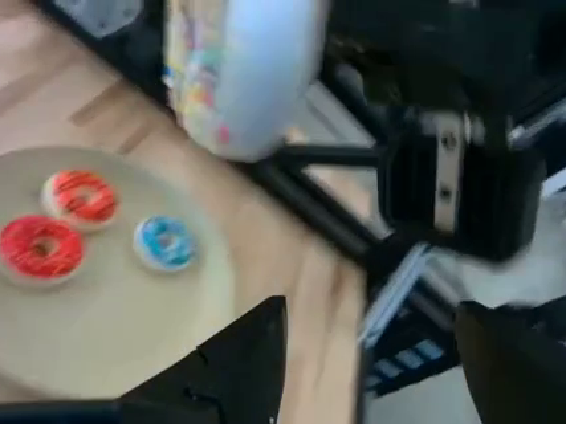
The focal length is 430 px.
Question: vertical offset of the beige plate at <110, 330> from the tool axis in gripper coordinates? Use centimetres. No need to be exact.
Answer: down by 10

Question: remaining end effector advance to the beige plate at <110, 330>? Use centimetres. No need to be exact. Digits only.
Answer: 16

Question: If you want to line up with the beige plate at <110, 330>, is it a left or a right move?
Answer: left

